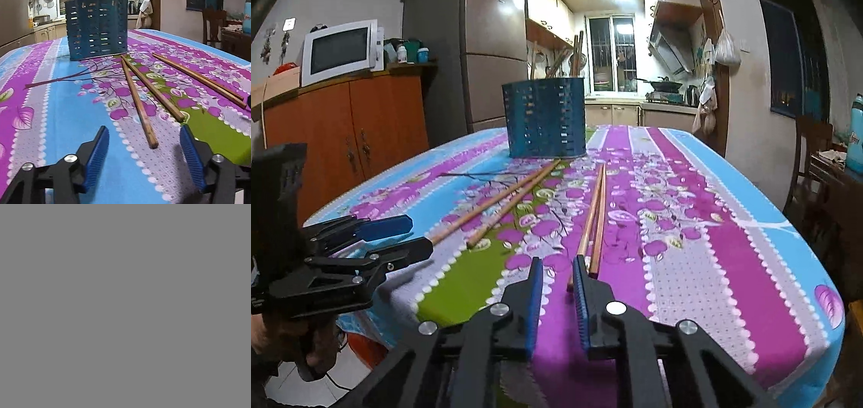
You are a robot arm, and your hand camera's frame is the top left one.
Q1. Could you estimate how far the blue perforated utensil holder located at <98, 28> is from the camera in cm? Use a full sentence.
A1. The z-distance from the camera to the blue perforated utensil holder located at <98, 28> is 31.1 cm.

Q2. Tell me how far into the scene the blue bottle located at <249, 15> sits, measured from the camera. [cm] Use a full sentence.
A2. The camera is separated from the blue bottle located at <249, 15> by 80.9 cm.

Q3. Looking at this photo, is point <240, 0> farther from the camera than the flowered tablecloth located at <30, 92>?
A3. yes

Q4. I'd like to know the distance between the blue perforated utensil holder located at <98, 28> and the flowered tablecloth located at <30, 92>. [cm] Use a full sentence.
A4. The vector from the blue perforated utensil holder located at <98, 28> to the flowered tablecloth located at <30, 92> has a length of 19.5 cm.

Q5. Need the camera-distance difference: point <30, 1> minus point <214, 112>. [cm] Use a full sentence.
A5. Relative to point <214, 112>, point <30, 1> is further back by 207.6 cm.

Q6. Give me the depth of point <129, 66>. [cm] Use a full sentence.
A6. The depth at point <129, 66> is 28.5 cm.

